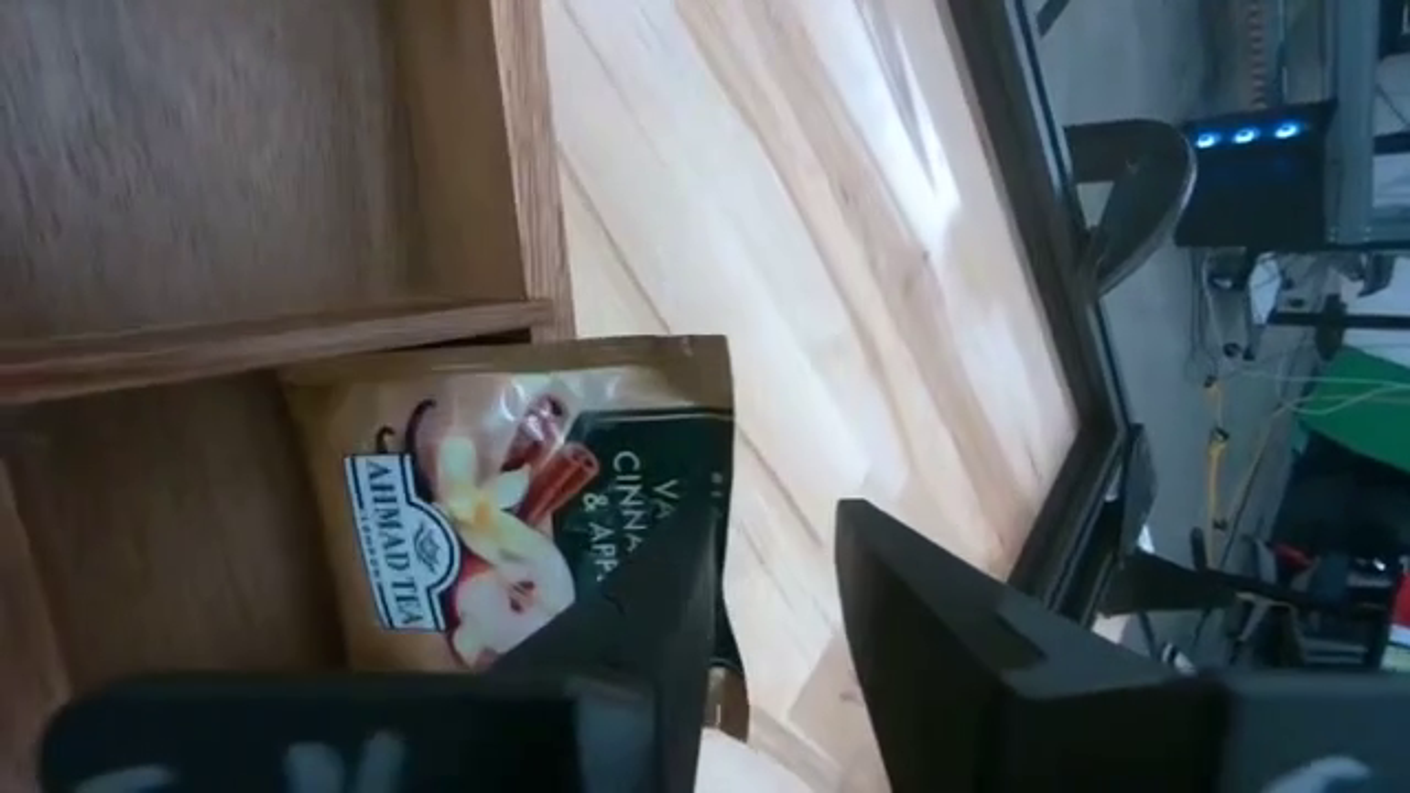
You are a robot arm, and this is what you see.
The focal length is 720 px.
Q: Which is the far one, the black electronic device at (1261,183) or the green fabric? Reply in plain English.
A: As for the black electronic device at (1261,183) and the green fabric, the farther away is the green fabric.
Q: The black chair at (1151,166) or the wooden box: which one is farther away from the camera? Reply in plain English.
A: Between the black chair at (1151,166) and the wooden box, the one lying at greater depth is the black chair.
